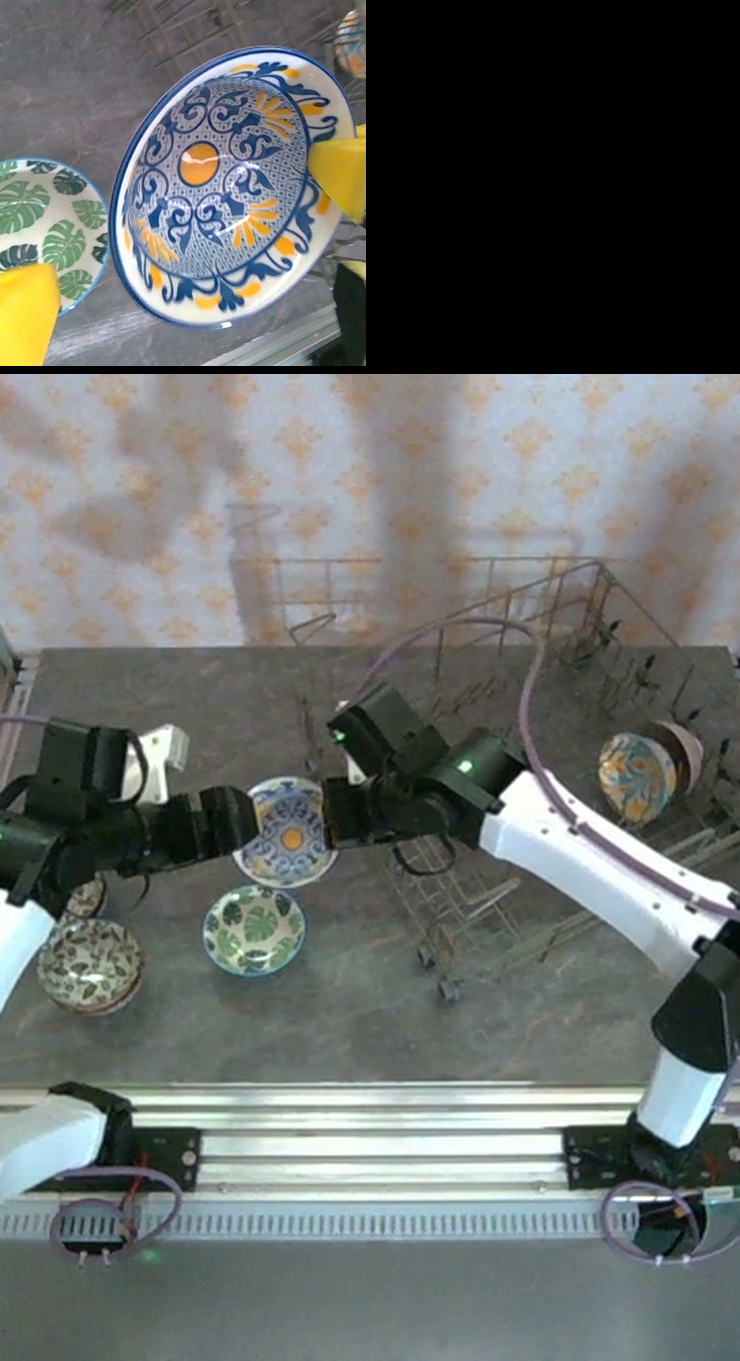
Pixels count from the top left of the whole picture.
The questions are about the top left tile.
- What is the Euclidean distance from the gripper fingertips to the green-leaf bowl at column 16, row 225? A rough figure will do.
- 251 mm
